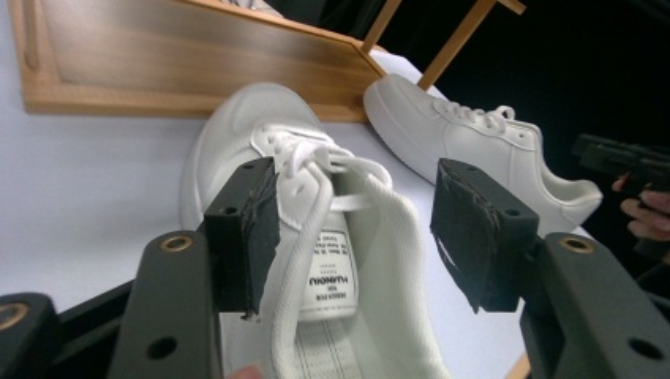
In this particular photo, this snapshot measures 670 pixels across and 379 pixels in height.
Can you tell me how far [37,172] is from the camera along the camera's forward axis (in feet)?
0.629

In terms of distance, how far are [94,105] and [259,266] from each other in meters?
0.222

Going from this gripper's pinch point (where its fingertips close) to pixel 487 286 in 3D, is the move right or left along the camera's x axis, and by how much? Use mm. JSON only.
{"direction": "right", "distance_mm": 26}

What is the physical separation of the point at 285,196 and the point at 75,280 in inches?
4.71

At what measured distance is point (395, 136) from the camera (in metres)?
0.390

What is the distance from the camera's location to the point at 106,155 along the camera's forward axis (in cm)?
22.1

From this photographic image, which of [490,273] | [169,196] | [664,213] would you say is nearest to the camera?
[490,273]

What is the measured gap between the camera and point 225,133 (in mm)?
212

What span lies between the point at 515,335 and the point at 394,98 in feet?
0.867

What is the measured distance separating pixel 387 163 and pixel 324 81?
14.3 cm

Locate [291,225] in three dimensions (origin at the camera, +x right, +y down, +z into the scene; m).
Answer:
(-0.016, 0.014, 0.135)

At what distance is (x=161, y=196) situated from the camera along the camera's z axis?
0.221 metres

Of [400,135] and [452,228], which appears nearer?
[452,228]

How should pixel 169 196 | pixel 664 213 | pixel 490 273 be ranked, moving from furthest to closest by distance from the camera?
pixel 664 213 > pixel 169 196 > pixel 490 273

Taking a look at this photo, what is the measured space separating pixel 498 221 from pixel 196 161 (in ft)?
0.612

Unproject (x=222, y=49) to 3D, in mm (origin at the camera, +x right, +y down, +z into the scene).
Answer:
(-122, -153, 373)

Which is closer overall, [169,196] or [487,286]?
[487,286]

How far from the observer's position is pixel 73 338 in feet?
0.204

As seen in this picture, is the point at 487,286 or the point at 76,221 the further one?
the point at 76,221

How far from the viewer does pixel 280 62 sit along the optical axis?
422 millimetres

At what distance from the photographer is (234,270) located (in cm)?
7.9

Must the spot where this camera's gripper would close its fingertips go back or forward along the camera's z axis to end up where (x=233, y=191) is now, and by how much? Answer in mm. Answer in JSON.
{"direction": "back", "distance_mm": 26}

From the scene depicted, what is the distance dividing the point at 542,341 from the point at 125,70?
0.323 meters

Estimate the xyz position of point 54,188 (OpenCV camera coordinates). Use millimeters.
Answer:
(-157, 0, 191)

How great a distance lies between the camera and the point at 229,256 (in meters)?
0.078

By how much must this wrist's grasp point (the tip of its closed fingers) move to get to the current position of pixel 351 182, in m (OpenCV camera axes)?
(-0.001, -0.010, 0.073)

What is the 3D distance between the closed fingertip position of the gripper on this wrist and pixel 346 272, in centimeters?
7.4
